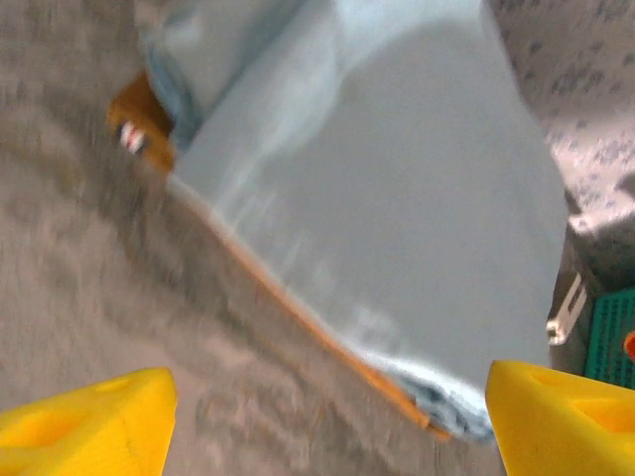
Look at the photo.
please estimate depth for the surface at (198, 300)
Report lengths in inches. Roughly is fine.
Around 10 in.
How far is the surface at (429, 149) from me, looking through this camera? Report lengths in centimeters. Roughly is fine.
Around 26 cm.
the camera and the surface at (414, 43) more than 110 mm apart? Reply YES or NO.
YES.
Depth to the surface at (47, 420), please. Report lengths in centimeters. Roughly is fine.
Around 7 cm.
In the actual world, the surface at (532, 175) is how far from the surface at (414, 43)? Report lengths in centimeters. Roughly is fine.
Around 18 cm.
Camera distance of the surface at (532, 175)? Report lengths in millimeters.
Around 342 mm.
